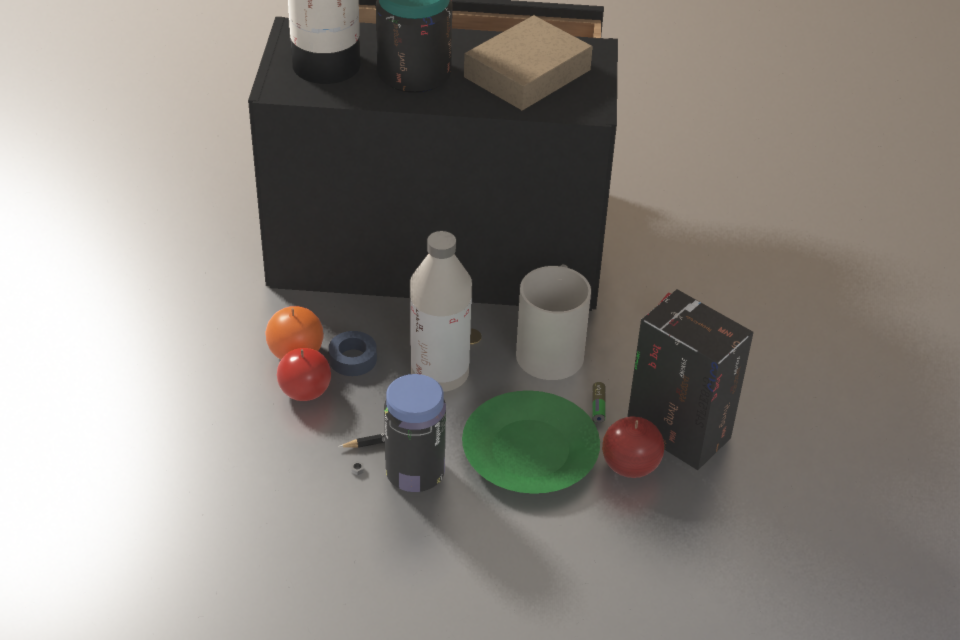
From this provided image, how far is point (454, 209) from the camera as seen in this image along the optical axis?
1695 mm

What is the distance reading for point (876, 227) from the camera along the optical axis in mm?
1917

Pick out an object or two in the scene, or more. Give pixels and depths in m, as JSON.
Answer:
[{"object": "plate", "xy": [531, 442], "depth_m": 1.625}, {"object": "box", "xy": [689, 376], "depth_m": 1.535}]

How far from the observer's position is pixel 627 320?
5.828ft

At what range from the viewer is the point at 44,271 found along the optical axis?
1811 mm

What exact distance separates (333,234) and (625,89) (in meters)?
0.591

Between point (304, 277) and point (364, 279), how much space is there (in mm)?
72

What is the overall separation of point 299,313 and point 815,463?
1.949ft

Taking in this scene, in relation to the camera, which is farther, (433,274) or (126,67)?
(126,67)

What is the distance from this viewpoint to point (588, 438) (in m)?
1.618

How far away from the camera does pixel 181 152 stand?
1991 mm

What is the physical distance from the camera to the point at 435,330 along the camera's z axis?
161.7 centimetres

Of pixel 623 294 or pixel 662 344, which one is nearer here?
pixel 662 344

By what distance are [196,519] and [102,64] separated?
0.863m

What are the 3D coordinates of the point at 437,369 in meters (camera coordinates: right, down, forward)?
(-0.047, 0.055, 1.657)

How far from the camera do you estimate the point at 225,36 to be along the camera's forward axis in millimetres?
2198

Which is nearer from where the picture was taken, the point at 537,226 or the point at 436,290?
the point at 436,290

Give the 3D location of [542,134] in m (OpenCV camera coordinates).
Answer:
(0.068, -0.201, 1.615)
